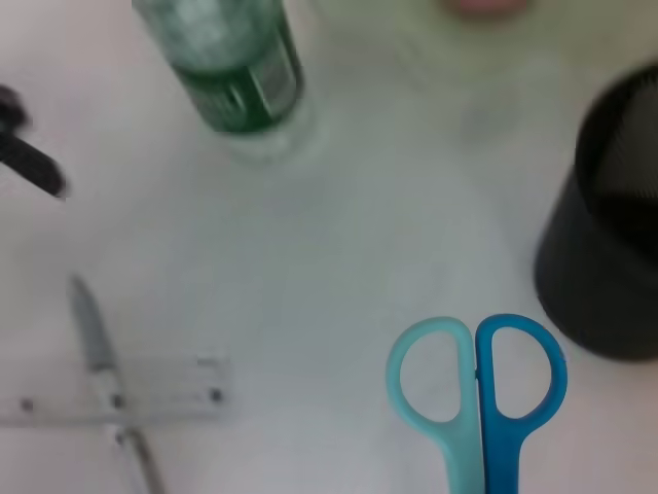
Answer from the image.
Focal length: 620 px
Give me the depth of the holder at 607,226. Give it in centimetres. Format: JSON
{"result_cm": 19.8}

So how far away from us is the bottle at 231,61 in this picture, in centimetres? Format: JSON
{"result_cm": 26.2}

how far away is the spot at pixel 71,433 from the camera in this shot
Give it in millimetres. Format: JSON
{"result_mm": 304}

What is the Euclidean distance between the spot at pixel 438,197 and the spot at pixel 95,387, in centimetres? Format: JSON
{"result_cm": 19.3}

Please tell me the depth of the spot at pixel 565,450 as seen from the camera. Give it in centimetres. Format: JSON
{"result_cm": 27.1}

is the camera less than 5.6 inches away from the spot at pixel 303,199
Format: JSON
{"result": false}

